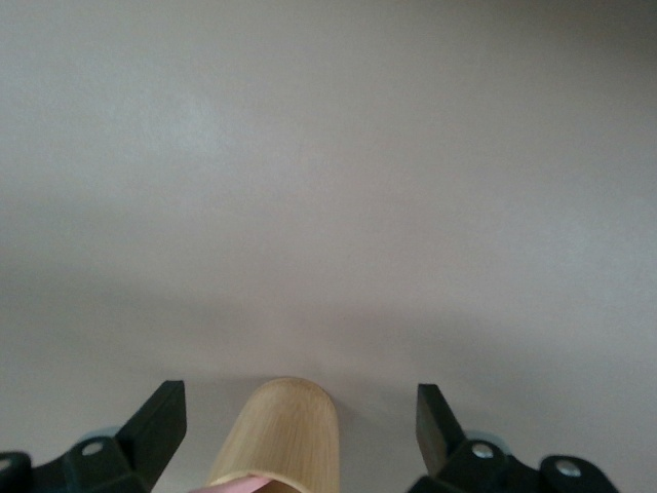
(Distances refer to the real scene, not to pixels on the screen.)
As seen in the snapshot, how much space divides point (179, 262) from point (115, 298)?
0.06 metres

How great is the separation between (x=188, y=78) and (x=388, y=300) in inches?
9.32

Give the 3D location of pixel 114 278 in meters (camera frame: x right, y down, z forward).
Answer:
(-0.176, 0.025, 0.321)

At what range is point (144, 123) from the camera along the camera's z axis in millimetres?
314

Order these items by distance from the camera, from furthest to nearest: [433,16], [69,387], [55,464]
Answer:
1. [69,387]
2. [433,16]
3. [55,464]

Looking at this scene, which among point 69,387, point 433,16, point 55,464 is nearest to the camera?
point 55,464

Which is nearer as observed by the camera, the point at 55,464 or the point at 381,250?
the point at 55,464

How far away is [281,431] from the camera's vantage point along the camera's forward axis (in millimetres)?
238

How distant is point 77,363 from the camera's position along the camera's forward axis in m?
0.33

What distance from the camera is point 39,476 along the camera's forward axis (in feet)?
0.33

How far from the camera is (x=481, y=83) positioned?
1.013ft

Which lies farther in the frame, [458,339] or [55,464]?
[458,339]

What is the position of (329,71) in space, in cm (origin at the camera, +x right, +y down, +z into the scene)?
(-0.2, -13.8, 31.0)

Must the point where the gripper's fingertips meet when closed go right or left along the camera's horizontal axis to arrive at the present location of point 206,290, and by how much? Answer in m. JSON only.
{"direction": "left", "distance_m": 0.090}

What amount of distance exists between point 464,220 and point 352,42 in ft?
0.54

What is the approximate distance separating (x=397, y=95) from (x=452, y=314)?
0.18 metres

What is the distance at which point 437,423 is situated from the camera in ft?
0.39

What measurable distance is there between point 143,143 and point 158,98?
38mm

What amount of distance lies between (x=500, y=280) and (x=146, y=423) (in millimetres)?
277

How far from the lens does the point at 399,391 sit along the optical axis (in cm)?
32.3

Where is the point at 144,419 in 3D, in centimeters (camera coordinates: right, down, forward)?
(-5.7, 5.2, 12.0)

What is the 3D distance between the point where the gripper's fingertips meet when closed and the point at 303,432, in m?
0.10

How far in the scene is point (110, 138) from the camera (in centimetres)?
31.5

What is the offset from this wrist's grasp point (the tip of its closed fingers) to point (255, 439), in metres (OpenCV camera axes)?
(-0.033, 0.051, 0.065)

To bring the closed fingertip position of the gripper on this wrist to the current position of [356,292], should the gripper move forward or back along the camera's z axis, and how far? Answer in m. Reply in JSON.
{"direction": "forward", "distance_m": 0.155}

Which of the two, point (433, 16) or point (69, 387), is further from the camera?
point (69, 387)

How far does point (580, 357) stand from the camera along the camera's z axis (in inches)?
12.60
